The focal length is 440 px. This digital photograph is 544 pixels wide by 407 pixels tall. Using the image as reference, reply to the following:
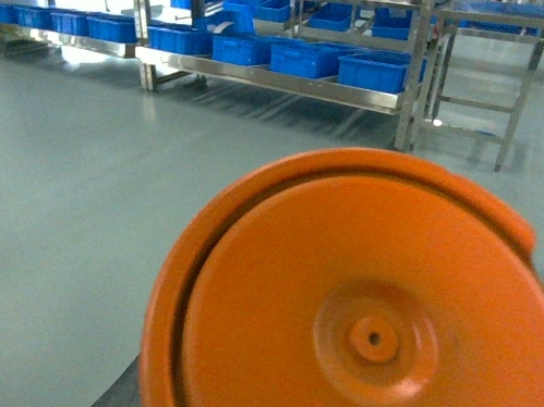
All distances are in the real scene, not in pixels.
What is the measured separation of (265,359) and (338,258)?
0.083ft

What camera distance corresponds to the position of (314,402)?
0.082 meters

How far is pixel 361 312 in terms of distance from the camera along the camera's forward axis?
9.0 cm

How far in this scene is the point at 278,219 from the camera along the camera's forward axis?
9.2cm

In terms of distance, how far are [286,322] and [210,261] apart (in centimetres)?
1.9

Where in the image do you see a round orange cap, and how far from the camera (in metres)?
(369,327), 0.089 metres

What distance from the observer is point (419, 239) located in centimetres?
9.1

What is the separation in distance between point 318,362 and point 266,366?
0.010 meters

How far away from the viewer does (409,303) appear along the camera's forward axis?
0.089 meters

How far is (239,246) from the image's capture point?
91 millimetres

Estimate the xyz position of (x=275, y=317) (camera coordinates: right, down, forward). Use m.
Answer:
(0.001, 0.023, 0.089)

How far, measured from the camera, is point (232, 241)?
91mm

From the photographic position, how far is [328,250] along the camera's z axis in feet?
0.304

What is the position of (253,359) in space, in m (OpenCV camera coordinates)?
(-0.004, 0.030, 0.084)
